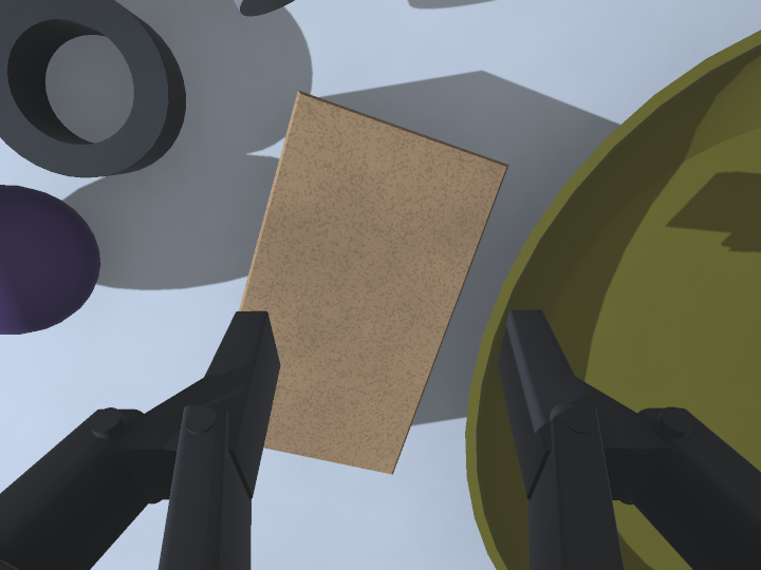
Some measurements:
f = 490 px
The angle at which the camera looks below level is 73 deg.
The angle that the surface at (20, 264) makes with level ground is 36 deg.
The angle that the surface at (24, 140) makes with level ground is 0 deg.
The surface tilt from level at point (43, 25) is 88 deg.
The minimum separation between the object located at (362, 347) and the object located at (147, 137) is 3.4 cm.
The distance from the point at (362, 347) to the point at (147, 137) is 8.8 cm.
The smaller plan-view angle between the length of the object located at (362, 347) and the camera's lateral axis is 72 deg.
